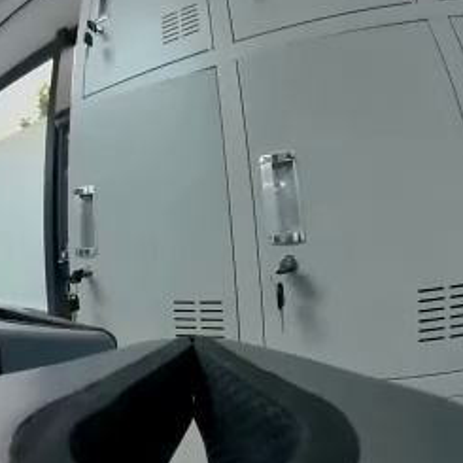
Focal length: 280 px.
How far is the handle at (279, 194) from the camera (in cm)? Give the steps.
Actual span ≈ 10.7 cm
Endpoints: (275, 154), (286, 244)
Span in the image = √((286 - 275)² + (244 - 154)²) = 91 px
Distance = focal length × actual span / span in the image = 280 × 10.7 / 91 = 32.9 cm
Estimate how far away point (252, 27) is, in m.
0.37
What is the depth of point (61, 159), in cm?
153.2
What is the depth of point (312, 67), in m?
0.33
